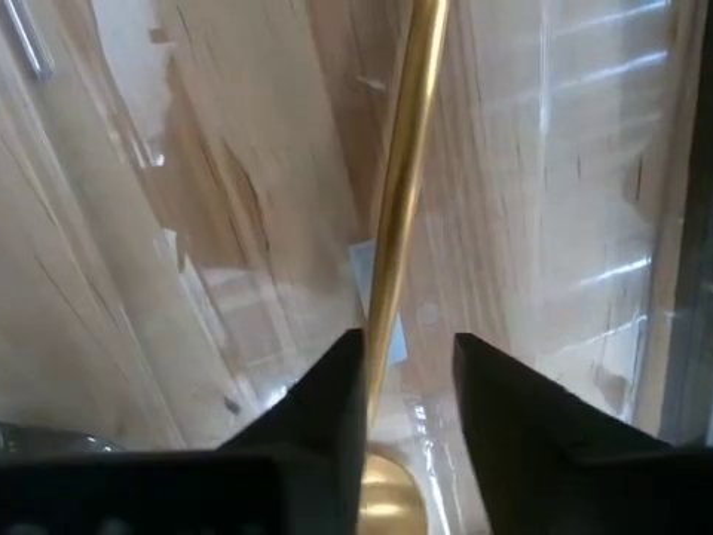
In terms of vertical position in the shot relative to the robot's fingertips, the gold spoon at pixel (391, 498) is further down.
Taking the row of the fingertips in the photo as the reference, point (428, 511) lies below it.
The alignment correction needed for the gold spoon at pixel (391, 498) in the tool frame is 0.6 centimetres left and 7.5 centimetres down.
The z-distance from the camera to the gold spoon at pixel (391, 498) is 16.2 centimetres.
